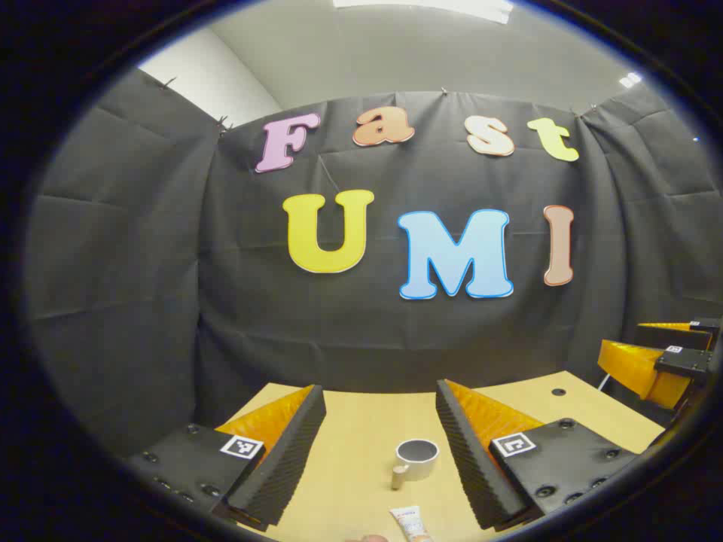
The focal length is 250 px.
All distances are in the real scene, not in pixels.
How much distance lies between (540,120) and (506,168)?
547mm

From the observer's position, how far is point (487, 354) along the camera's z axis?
0.716 m

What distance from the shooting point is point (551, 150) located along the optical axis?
0.709 metres

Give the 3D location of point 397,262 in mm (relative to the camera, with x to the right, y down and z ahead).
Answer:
(122, -34, 807)

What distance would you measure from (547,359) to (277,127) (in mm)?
1757

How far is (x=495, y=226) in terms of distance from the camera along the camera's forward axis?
0.739 metres

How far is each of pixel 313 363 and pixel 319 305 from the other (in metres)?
0.254

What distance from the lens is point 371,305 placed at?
0.806 meters

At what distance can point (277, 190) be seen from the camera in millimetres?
909

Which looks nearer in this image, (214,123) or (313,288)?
(313,288)

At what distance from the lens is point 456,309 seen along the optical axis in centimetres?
74.9

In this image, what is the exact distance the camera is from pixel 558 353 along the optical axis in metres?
0.659

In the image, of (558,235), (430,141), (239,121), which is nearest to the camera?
(558,235)

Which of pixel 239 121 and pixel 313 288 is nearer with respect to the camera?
pixel 313 288

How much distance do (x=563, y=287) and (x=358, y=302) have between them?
0.802 m

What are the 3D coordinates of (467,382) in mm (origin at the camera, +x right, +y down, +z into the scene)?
(379, 468, 722)

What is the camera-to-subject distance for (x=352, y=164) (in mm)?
869
